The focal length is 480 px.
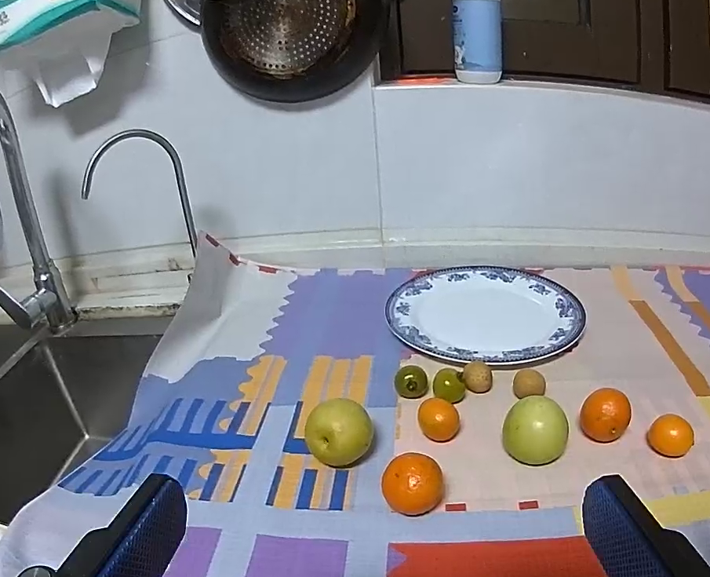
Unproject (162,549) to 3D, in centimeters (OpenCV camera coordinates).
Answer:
(-4.3, 5.5, 8.8)

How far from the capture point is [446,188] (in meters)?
0.596

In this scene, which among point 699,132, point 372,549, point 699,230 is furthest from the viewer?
point 699,230

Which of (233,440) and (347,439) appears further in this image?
(233,440)

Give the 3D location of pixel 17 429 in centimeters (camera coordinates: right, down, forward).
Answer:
(-42.3, 15.9, 47.3)

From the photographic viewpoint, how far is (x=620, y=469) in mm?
296

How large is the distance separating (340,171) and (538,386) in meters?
0.366

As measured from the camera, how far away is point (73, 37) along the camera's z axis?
1.521 feet

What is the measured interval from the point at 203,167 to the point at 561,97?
1.539 ft

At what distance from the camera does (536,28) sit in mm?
548

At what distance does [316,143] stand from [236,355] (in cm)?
28.0

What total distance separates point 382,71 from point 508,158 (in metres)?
0.204

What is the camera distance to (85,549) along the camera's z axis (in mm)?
71

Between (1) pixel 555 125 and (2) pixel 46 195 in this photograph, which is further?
(2) pixel 46 195

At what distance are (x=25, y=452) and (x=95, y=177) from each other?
404mm

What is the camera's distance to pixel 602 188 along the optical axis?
563 mm

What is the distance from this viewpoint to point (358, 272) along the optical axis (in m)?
0.632

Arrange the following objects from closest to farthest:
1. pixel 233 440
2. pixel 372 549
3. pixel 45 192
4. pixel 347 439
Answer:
pixel 372 549
pixel 347 439
pixel 233 440
pixel 45 192

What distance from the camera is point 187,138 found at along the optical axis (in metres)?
0.603

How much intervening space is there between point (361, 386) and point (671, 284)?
1.479ft

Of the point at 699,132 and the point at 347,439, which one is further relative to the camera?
the point at 699,132

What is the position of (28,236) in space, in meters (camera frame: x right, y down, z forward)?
(-0.471, -0.087, 0.580)

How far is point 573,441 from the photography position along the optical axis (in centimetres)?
33.1
